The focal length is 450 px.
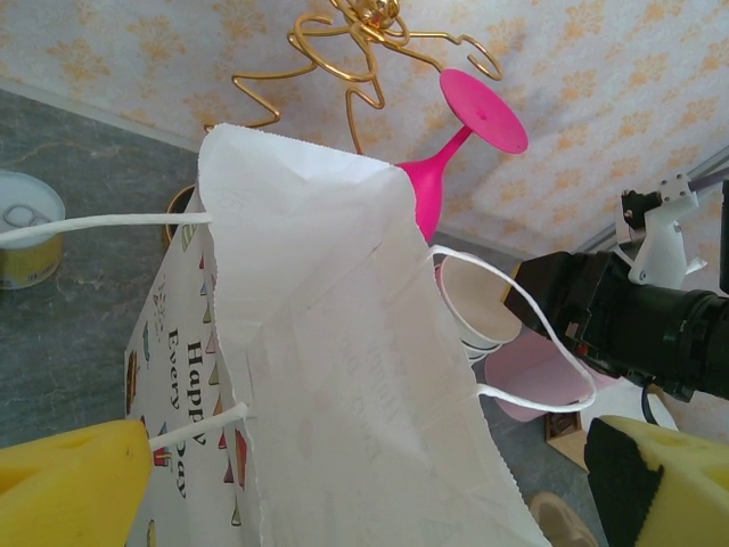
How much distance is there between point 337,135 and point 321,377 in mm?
404

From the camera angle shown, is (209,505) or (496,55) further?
(496,55)

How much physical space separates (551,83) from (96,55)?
1.847 ft

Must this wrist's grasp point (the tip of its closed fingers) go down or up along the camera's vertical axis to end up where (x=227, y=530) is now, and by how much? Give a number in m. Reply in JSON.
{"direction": "down", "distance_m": 0.066}

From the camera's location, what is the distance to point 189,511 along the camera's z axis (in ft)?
0.66

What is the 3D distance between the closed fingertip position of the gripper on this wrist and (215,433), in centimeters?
12.6

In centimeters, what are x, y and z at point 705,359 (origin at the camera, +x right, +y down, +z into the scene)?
(18.8, 4.6, 24.1)

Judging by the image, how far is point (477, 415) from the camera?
0.20 metres

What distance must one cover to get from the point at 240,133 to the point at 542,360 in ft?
1.55

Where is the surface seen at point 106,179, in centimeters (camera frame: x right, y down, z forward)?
(-26.9, -10.1, 47.4)

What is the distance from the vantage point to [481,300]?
1.323 feet

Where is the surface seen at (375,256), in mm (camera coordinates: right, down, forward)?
(11, -11, 293)

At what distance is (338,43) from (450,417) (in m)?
0.46

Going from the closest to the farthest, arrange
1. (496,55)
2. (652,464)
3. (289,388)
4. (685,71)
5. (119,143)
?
1. (652,464)
2. (289,388)
3. (119,143)
4. (496,55)
5. (685,71)

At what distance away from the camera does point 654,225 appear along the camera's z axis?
29.2cm

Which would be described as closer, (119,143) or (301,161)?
(301,161)

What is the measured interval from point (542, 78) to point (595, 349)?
0.45 metres

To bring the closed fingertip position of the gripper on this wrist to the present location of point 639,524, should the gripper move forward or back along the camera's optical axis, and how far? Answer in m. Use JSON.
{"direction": "back", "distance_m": 0.018}

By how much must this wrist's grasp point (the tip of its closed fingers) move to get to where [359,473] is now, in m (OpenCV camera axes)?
(-0.001, 0.090, 0.187)

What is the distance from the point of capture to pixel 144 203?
48.2 centimetres

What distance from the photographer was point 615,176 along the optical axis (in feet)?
2.52

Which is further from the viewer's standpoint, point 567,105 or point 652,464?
point 567,105

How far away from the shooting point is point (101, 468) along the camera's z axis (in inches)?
3.15

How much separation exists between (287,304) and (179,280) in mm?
133

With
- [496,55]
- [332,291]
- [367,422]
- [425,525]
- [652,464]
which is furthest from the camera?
[496,55]

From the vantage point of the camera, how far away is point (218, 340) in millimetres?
199

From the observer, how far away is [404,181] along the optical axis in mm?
269
